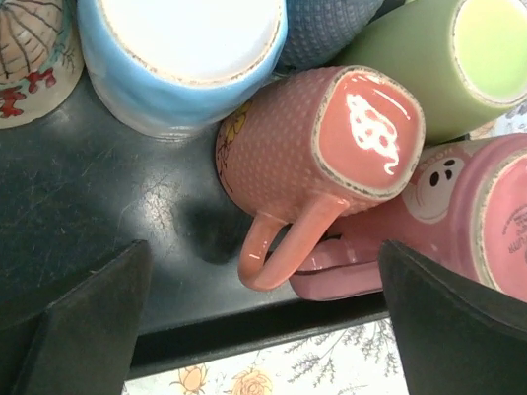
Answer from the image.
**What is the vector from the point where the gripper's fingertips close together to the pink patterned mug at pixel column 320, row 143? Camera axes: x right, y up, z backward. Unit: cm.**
(2.0, 3.6, -1.2)

